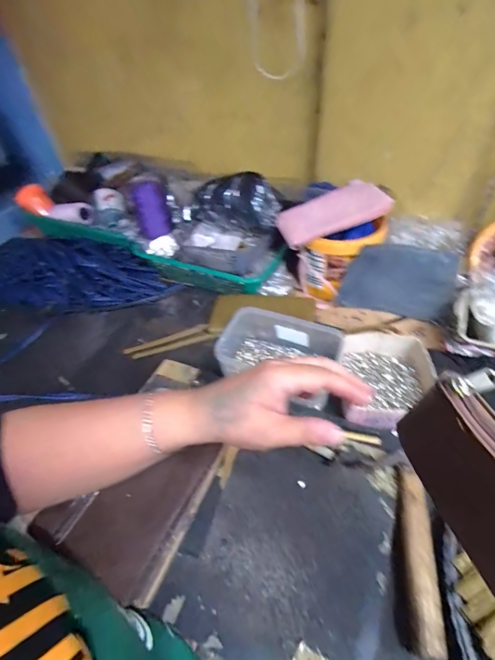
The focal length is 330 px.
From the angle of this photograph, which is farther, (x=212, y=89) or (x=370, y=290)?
(x=212, y=89)

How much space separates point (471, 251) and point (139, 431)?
0.718 m

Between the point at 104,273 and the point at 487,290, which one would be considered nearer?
the point at 487,290

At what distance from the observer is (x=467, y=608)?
0.331 meters

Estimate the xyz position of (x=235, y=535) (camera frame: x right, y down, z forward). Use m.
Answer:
(-0.015, 0.251, 0.409)

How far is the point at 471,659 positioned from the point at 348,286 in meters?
0.543

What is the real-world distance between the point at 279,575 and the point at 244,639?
6.7cm

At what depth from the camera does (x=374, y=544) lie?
1.282 ft

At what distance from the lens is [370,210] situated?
2.034 feet

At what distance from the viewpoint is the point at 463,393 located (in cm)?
20.5

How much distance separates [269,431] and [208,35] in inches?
37.05

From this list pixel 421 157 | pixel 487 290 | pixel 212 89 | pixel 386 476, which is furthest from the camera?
pixel 212 89

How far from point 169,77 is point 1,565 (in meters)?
0.973

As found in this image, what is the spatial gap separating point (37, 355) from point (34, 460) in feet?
1.732

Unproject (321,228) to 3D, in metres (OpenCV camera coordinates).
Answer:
(0.138, -0.190, 0.625)

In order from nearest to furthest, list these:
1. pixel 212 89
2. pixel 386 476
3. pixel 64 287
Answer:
1. pixel 386 476
2. pixel 64 287
3. pixel 212 89

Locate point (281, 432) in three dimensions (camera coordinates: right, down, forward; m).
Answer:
(0.023, 0.070, 0.229)

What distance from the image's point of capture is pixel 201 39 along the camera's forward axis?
781 millimetres

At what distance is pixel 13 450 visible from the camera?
0.257 m

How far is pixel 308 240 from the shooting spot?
63.0 centimetres

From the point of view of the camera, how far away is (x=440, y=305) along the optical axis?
69.9cm

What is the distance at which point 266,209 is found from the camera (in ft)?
2.152

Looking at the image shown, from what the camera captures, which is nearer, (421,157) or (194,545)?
(194,545)
